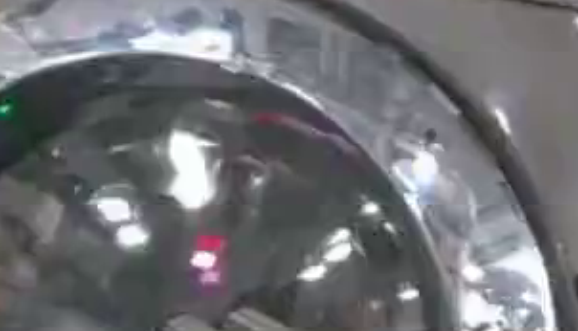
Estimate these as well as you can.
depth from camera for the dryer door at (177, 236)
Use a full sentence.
In camera coordinates, the dryer door at (177, 236) has a depth of 50.9 cm.
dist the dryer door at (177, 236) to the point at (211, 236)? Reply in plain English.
Straight-line distance, the dryer door at (177, 236) to the point at (211, 236): 2.7 cm.
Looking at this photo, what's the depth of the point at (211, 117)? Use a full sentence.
The camera sees the point at (211, 117) at a depth of 51.7 cm.
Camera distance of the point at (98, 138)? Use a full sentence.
The distance between the lens and the point at (98, 138) is 53.6 cm.
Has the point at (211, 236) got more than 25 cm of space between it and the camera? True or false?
True.
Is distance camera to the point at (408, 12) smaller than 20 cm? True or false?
False.
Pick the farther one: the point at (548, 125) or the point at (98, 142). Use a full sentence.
For the point at (548, 125) versus the point at (98, 142), the deeper object is the point at (98, 142).
